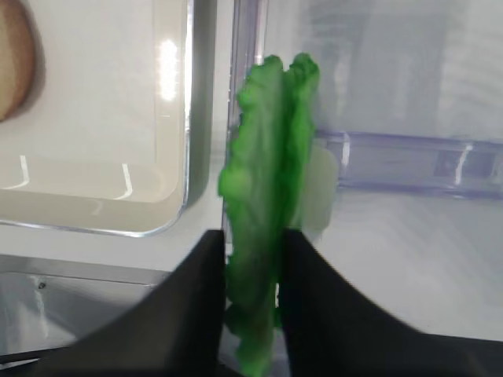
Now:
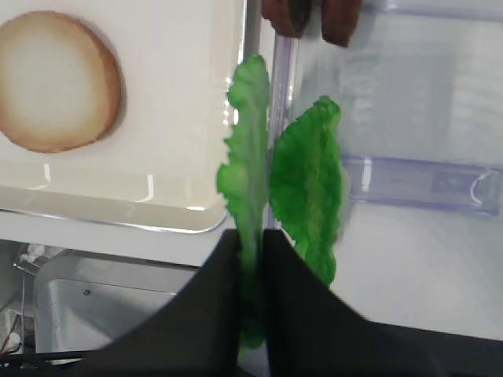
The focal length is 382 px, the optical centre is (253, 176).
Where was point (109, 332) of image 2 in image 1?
[72, 329]
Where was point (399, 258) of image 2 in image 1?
[391, 255]
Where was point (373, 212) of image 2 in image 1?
[361, 201]
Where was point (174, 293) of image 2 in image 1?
[141, 283]
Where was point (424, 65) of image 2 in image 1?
[427, 15]
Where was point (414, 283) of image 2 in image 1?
[408, 283]
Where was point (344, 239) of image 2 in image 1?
[324, 235]
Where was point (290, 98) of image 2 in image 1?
[257, 60]
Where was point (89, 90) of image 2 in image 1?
out of view
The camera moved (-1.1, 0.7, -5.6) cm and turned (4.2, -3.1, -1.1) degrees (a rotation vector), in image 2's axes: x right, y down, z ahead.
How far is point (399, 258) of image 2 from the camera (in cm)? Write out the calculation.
Match in image 1: (391, 255)
Lens distortion: small
Corrected for the turn = (391, 255) rotated by (-4.2, 3.1, 1.1) degrees = (416, 290)
Parallax in y = 290 − 258 = 32 px
Pixels from centre = 290 − 176 = 114 px
Depth = (focal length × move down − pixels from centre × move ahead) / parallax = (382 × 0.7 − 114 × (-5.6)) / 32 = (267.4 − (-638.4)) / 32 = 905.8 / 32 = 28.3 cm
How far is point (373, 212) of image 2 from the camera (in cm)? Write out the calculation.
Match in image 1: (361, 201)
Lens distortion: small
Corrected for the turn = (361, 201) rotated by (-4.2, 3.1, 1.1) degrees = (384, 232)
Parallax in y = 232 − 212 = 20 px
Pixels from centre = 232 − 176 = 56 px
Depth = (focal length × move down − pixels from centre × move ahead) / parallax = (382 × 0.7 − 56 × (-5.6)) / 20 = (267.4 − (-313.6)) / 20 = 581 / 20 = 29.1 cm
